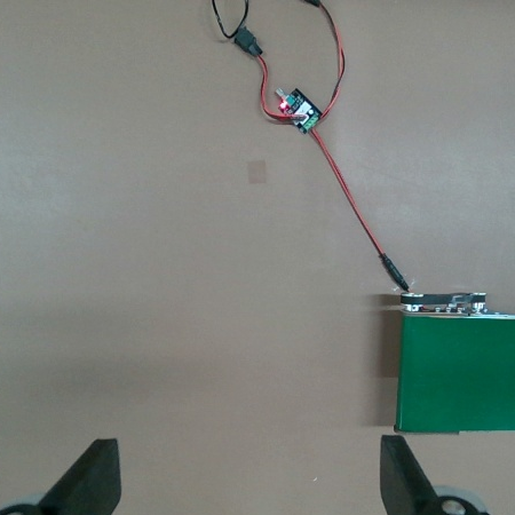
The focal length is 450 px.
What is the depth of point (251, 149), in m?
0.58
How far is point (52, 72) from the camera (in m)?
0.56
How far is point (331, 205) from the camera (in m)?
0.60
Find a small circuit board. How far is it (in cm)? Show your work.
Position in the image: (295, 103)
Opposite edges: (279, 89), (313, 124)
Size in the image = sqrt((313 - 279)^2 + (124 - 89)^2) = 49 px
True size: about 6.4 cm
Depth = focal length * true size / size in the image = 450 * 6.4 / 49 = 58.8 cm
